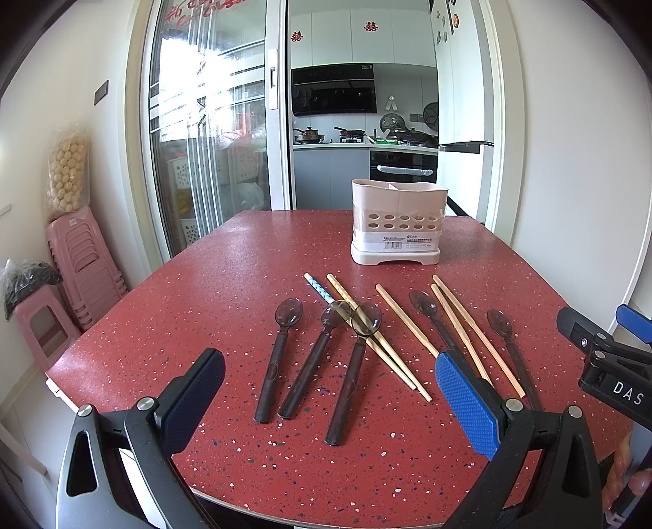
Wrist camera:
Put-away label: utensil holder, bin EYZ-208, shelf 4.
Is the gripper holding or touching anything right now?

No, the gripper's jaws are open and not holding anything.

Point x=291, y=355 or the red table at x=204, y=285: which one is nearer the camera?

Point x=291, y=355, by the look of it.

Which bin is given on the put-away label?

The label gives bin EYZ-208.

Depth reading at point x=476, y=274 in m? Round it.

Approximately 0.38 metres.

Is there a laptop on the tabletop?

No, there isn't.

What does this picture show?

A speckled red table holds dark spoons, wooden chopsticks and a pale utensil holder, with an open black gripper in front and a kitchen behind.

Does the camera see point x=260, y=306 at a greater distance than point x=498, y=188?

no

